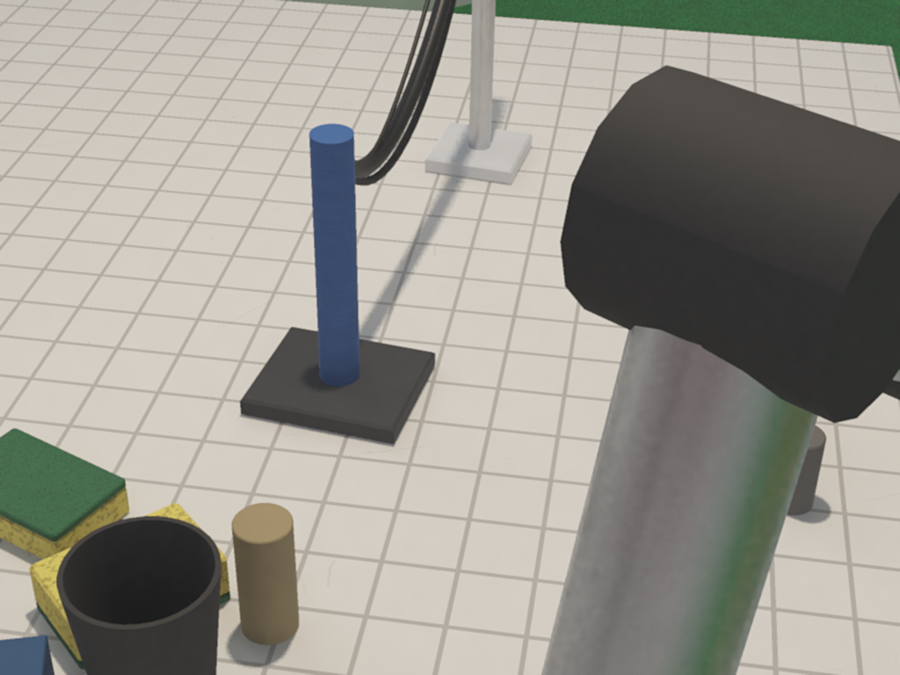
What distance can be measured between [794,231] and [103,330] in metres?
0.793

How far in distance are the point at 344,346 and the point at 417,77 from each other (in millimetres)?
224

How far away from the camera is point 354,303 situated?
991 mm

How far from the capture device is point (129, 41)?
1553 mm

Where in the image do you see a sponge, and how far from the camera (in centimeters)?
(53,495), 90.3 centimeters

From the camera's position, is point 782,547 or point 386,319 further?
point 386,319

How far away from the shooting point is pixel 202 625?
2.360 feet

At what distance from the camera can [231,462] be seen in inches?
38.37

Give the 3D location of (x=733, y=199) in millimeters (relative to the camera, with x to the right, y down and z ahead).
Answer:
(79, -38, 404)

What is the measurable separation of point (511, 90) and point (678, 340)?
3.494ft

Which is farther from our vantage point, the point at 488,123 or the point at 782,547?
the point at 488,123

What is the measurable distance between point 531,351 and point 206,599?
0.434 meters

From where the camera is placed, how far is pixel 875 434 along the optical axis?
101.1cm

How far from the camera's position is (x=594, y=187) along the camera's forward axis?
42.7 centimetres

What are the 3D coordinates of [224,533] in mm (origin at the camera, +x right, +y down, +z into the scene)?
(-142, 124, 917)

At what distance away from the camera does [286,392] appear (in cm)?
101.5

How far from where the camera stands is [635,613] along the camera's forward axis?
18.11 inches

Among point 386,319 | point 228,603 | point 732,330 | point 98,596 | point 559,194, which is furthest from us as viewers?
point 559,194
